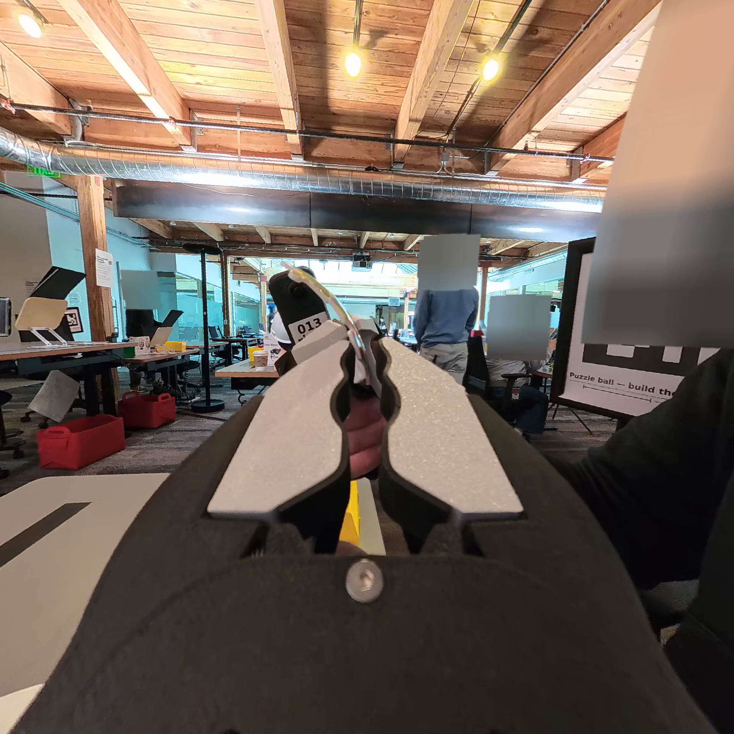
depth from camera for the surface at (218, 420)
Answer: 341.3 centimetres
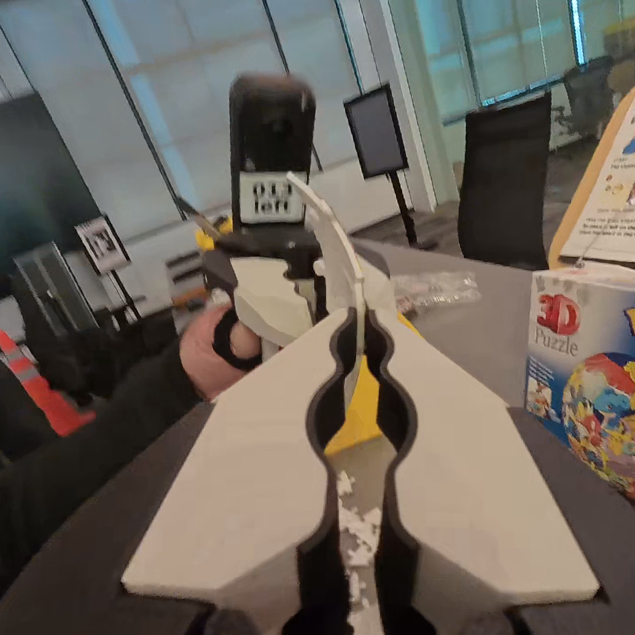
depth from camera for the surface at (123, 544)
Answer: 6.9 centimetres
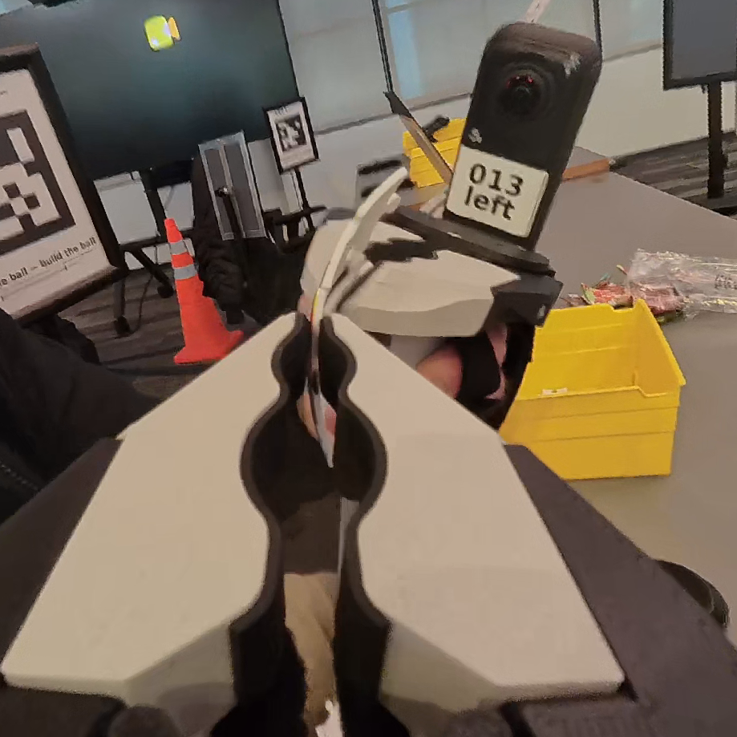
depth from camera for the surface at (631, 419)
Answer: 60.5 centimetres
